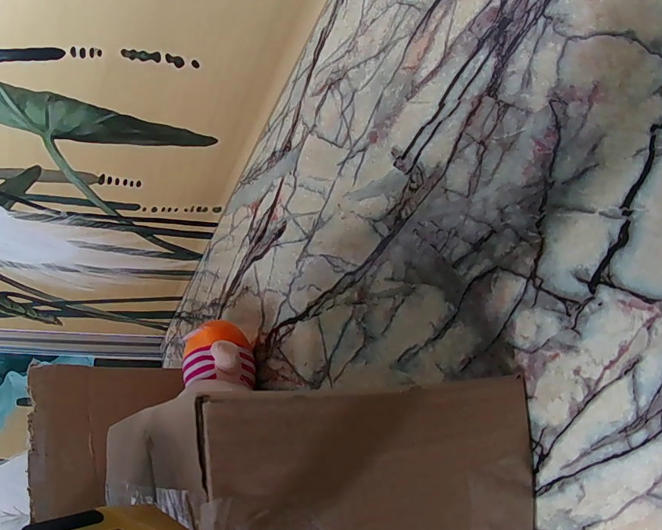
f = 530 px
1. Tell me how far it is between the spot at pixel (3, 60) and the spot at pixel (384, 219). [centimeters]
39.7 centimeters.
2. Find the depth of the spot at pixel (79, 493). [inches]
15.9 inches.
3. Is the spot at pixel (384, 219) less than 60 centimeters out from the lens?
Yep.
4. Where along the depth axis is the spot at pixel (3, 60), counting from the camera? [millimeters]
415 millimeters.
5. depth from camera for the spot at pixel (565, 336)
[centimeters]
22.5 centimeters.
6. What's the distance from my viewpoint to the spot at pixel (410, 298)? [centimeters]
33.1 centimeters.
